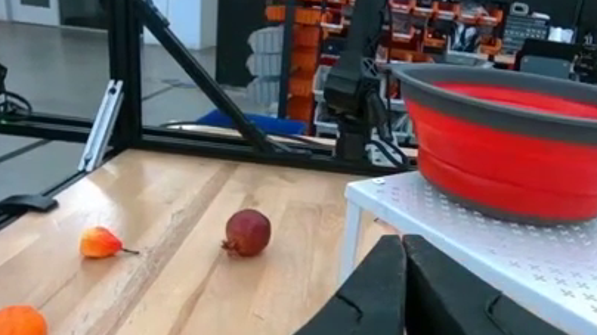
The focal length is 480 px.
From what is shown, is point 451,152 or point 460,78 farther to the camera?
point 460,78

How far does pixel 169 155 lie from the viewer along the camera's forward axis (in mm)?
781

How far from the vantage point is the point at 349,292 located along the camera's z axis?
74 mm

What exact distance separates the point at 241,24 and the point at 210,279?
13.228 feet

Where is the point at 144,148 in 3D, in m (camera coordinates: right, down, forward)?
(-0.244, -0.031, 0.797)

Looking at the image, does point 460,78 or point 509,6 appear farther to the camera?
point 509,6

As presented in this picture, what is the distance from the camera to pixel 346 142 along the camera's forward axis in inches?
30.26

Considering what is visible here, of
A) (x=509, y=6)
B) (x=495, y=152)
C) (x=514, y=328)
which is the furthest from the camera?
(x=509, y=6)

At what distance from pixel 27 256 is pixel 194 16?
5.205 meters

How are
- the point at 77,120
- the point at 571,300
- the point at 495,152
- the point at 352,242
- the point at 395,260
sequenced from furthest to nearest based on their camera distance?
the point at 77,120 > the point at 352,242 > the point at 495,152 > the point at 571,300 > the point at 395,260

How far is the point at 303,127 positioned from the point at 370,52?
1843mm

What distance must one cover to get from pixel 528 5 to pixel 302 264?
15.973 ft

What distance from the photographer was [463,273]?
0.080m

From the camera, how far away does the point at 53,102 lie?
3548 mm

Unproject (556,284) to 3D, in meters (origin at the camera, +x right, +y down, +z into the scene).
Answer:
(0.135, 0.061, 0.235)

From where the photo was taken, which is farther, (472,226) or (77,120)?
(77,120)

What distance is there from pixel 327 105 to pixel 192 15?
495.6 centimetres

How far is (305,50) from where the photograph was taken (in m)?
2.675

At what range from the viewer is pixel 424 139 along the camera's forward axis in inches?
12.70

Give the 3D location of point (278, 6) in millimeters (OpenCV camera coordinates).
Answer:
(-105, -912, 2737)

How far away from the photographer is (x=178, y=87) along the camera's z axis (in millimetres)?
4460

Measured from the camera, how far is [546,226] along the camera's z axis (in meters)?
0.297

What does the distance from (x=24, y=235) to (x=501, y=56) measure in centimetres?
232.0
